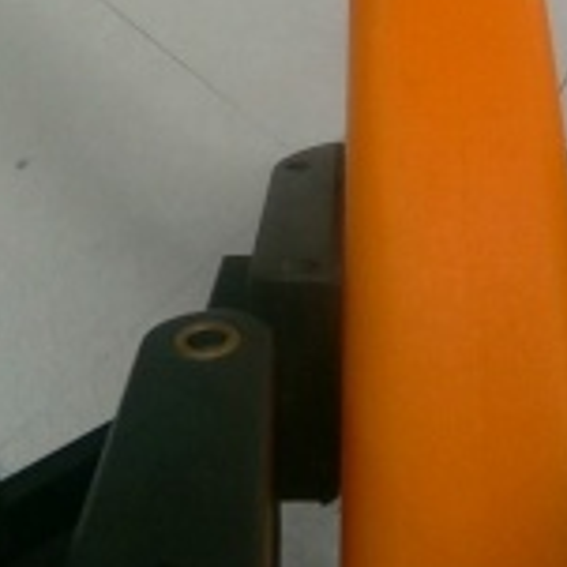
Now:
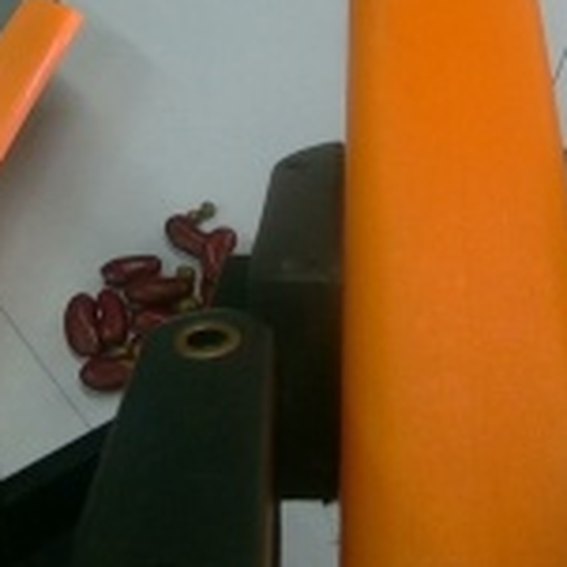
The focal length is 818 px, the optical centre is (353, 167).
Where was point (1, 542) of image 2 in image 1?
on the gripper
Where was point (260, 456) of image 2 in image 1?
on the gripper
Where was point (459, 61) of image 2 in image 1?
moved
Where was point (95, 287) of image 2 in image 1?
out of view
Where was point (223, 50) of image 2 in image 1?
out of view
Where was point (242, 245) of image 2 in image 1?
out of view
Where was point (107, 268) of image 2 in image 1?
out of view
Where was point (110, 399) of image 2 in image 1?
out of view
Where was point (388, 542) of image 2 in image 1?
on the gripper
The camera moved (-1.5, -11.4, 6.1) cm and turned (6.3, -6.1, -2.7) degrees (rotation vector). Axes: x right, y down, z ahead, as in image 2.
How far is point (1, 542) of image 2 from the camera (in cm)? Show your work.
Match in image 1: it moves with the camera, so can't triangulate
Estimated depth ≈ 6.1 cm
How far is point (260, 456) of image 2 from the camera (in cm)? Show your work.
Match in image 1: it moves with the camera, so can't triangulate
Estimated depth ≈ 5.9 cm
